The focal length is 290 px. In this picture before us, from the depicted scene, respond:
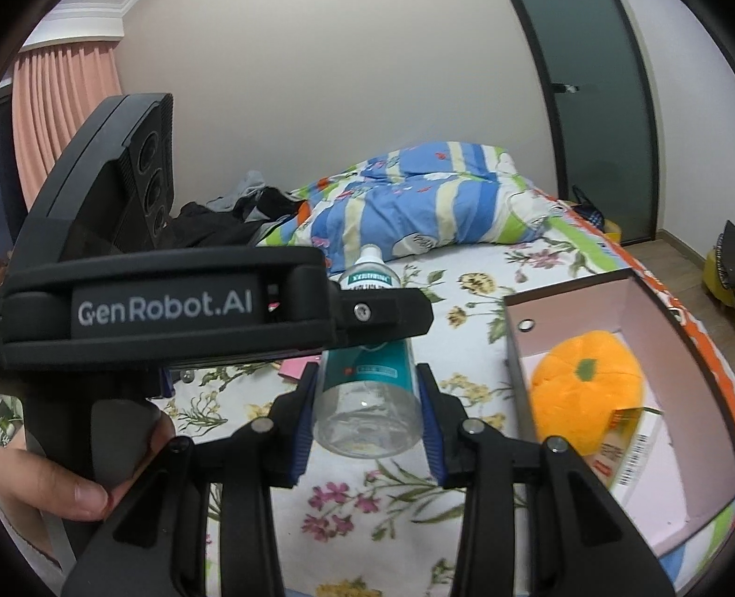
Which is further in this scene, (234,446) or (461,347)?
(461,347)

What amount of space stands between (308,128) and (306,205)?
1.738 ft

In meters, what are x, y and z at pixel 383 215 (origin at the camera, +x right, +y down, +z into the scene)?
(0.039, -0.200, 0.676)

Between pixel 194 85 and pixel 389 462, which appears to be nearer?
pixel 389 462

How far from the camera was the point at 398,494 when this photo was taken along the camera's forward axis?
26.6 cm

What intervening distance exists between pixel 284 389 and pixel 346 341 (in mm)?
437

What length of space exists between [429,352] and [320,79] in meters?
1.24

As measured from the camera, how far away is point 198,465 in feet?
0.20

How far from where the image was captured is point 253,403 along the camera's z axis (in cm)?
46.0

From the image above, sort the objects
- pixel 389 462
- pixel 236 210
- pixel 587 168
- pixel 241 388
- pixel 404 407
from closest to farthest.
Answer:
pixel 404 407 < pixel 389 462 < pixel 241 388 < pixel 236 210 < pixel 587 168

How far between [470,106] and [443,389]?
1.22 m

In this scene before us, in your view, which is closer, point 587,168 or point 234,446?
point 234,446

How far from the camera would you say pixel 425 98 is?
1.01 m

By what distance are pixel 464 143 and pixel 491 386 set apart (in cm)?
109.2

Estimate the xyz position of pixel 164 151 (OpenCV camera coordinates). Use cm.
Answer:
(-9.4, -6.8, 9.5)

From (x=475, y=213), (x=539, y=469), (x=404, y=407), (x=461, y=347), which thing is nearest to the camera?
(x=539, y=469)

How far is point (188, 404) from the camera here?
504mm

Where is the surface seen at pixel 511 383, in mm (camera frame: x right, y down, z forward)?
(193, 114, 338)

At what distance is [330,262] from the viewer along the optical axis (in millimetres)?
780

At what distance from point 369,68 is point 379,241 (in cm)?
90.1

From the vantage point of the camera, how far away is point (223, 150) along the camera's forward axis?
1.20m

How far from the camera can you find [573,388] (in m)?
0.22

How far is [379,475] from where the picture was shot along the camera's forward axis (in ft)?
0.96
